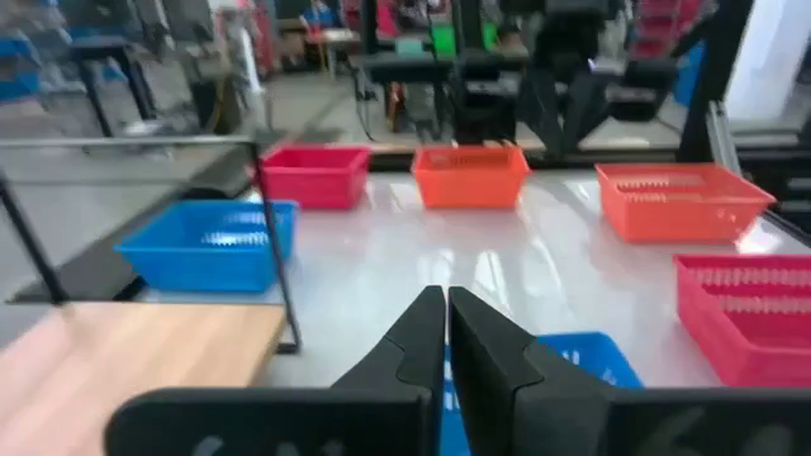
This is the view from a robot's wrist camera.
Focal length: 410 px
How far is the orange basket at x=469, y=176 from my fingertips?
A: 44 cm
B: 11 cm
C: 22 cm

A

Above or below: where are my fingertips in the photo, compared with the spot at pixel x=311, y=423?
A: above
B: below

A

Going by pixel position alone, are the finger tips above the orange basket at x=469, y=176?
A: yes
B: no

B

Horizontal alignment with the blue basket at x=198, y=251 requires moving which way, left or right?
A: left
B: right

A

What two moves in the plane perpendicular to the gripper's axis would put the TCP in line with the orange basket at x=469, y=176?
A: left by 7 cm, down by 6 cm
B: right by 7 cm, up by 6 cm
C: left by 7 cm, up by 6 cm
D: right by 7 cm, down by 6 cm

D

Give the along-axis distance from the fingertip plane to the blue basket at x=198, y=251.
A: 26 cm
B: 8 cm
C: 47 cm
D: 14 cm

A

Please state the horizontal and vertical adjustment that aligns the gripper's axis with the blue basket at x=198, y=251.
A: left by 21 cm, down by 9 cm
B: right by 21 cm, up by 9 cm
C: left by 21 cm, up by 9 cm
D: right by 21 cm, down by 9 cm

A

